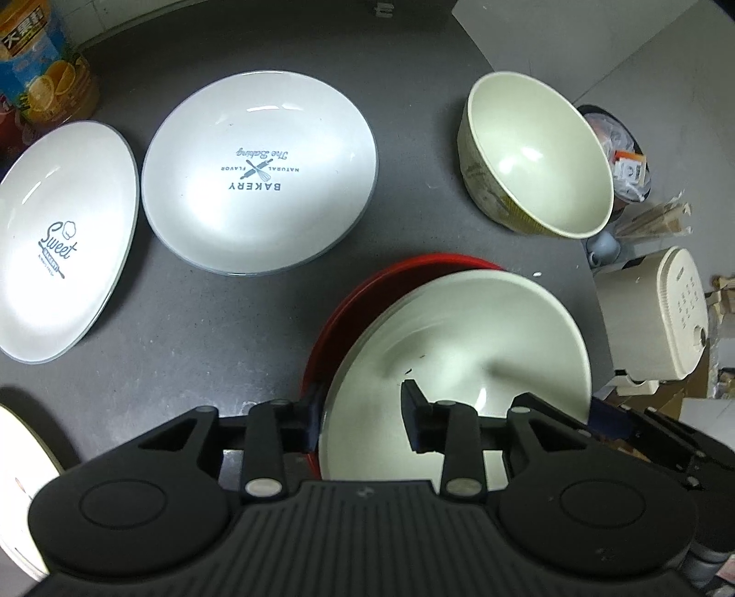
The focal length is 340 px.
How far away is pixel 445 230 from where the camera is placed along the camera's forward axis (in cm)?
25.5

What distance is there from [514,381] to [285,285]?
0.161 meters

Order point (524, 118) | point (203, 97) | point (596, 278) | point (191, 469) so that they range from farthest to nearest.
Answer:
point (596, 278) → point (524, 118) → point (203, 97) → point (191, 469)

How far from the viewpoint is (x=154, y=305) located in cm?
20.8

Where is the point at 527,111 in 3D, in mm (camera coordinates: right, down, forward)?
(137, -170, 234)

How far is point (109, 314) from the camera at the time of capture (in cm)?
19.9

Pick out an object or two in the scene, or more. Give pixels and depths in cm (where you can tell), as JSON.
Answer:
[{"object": "juice bottle", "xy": [41, 68]}, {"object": "deep cream bowl", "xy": [538, 156], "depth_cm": 26.1}, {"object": "rice cooker", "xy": [656, 317], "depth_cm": 34.0}, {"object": "wide cream bowl", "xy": [460, 349], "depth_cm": 19.4}, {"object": "red plate", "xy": [367, 293]}]

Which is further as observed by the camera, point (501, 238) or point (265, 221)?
point (501, 238)

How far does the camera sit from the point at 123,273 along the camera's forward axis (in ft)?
0.669

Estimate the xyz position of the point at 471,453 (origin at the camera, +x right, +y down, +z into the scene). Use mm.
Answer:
(24, 34, 72)

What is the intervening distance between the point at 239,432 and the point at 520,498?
77 mm

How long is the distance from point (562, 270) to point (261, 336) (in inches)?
10.32

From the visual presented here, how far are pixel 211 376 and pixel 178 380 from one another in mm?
25

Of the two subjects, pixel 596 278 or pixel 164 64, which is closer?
pixel 164 64

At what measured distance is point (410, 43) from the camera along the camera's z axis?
272 mm

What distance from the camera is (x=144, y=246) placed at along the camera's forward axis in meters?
0.209

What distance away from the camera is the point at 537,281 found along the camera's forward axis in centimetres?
26.9

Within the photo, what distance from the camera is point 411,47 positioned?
27.1cm
